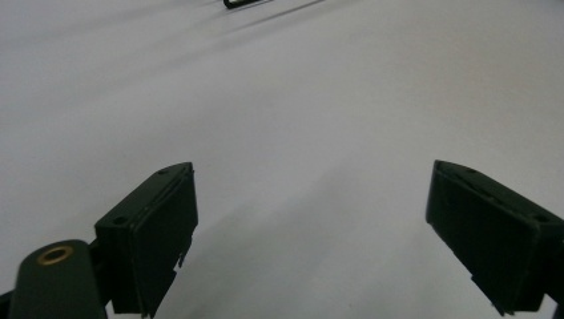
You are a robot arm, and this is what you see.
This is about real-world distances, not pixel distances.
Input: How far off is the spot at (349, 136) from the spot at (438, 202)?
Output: About 0.081m.
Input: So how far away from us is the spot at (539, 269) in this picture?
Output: 0.062m from the camera.
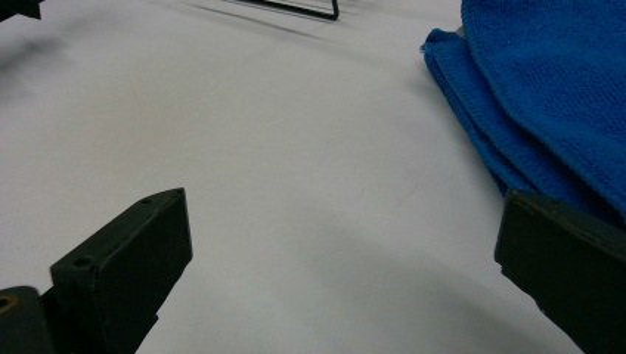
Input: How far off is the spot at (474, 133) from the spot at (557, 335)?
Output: About 0.087m.
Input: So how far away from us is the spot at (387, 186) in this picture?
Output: 0.157m from the camera.
